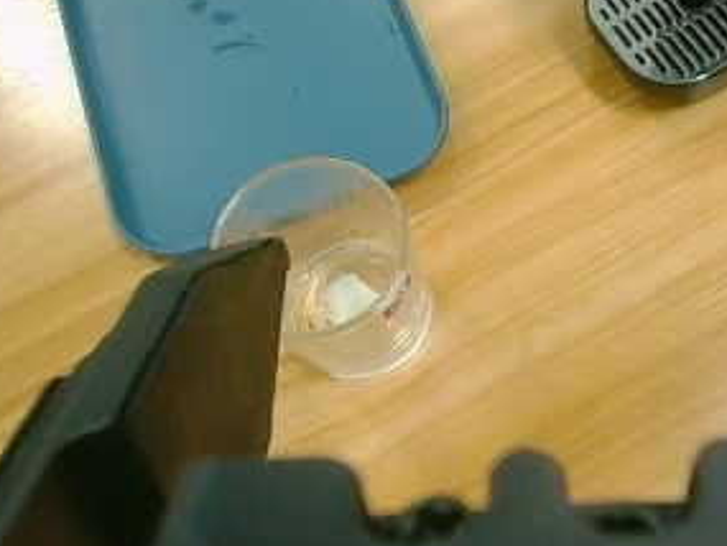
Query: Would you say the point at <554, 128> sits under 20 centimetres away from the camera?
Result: no
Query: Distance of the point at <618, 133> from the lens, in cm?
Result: Depth: 36.3 centimetres.
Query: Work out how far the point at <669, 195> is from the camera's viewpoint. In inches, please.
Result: It's 13.6 inches away.
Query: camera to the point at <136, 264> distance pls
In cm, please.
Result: Approximately 39.4 centimetres.
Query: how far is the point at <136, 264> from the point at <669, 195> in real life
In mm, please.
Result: approx 260 millimetres
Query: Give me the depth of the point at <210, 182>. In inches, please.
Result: The depth is 15.8 inches.
